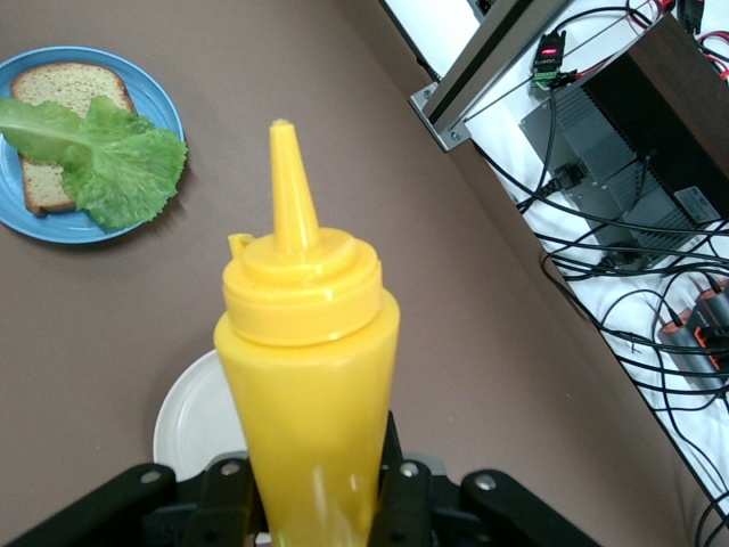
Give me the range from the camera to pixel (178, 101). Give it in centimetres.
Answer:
47.7 centimetres.
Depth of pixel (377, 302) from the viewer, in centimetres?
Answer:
9.4 centimetres.
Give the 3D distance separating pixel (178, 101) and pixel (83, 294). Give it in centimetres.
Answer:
22.6 centimetres.
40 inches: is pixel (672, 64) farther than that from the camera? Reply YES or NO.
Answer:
NO.
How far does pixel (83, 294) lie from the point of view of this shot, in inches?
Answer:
17.2 inches.
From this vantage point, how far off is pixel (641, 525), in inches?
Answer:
21.1 inches.
